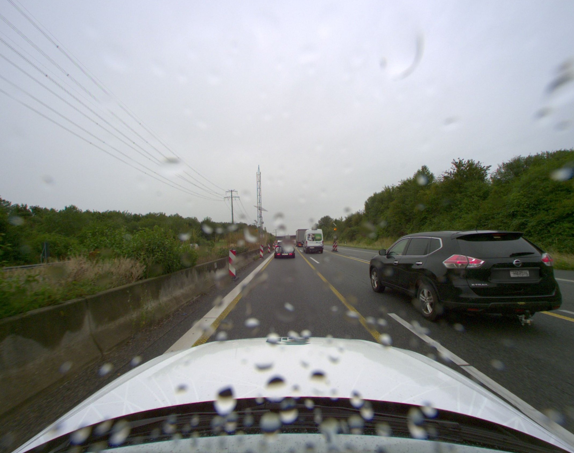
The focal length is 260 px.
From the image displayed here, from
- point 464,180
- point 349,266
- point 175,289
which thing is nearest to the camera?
point 175,289

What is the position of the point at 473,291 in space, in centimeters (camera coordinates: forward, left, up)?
(380, -272, -94)

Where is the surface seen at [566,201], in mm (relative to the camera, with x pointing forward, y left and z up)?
(15664, -16503, 1413)

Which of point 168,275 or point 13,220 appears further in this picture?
point 13,220

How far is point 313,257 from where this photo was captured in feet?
75.2

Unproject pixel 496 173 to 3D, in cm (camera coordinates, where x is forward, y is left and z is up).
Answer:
(2739, -2150, 536)

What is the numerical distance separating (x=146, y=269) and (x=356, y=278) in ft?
24.5

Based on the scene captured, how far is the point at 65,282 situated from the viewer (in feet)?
11.5

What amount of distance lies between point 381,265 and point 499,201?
891 inches

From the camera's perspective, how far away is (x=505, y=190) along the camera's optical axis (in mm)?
25187

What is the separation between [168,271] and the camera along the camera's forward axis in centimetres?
612

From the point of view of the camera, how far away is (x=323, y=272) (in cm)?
1220

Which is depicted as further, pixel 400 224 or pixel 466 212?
pixel 400 224

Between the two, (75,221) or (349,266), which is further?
(75,221)

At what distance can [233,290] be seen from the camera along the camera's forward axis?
25.9 ft

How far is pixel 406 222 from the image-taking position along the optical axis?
4399 centimetres

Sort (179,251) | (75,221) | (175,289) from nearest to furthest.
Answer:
(175,289)
(179,251)
(75,221)

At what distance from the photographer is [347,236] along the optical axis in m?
68.9

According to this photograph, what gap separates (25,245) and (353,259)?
30912mm

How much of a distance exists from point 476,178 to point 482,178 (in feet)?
2.04

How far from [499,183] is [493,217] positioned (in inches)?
235

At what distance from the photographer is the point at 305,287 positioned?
8349 millimetres

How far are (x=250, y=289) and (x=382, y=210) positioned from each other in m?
55.0
